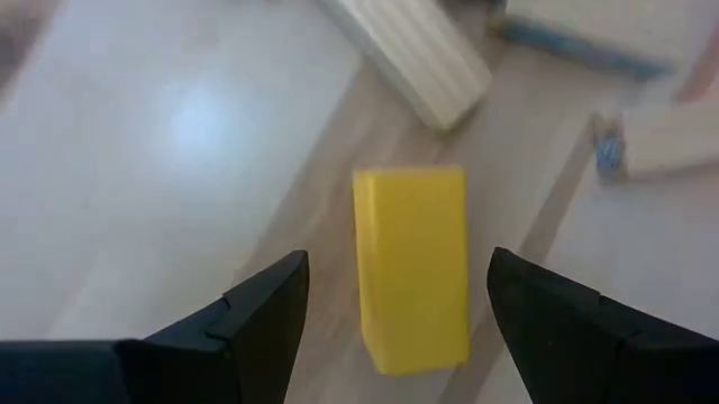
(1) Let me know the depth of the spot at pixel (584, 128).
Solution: 5.7 inches
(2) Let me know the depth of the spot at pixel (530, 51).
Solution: 5.4 inches
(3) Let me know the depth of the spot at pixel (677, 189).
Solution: 6.1 inches
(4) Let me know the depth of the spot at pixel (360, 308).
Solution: 5.2 inches
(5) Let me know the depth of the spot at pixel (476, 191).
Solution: 5.5 inches
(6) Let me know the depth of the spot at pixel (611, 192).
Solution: 5.9 inches
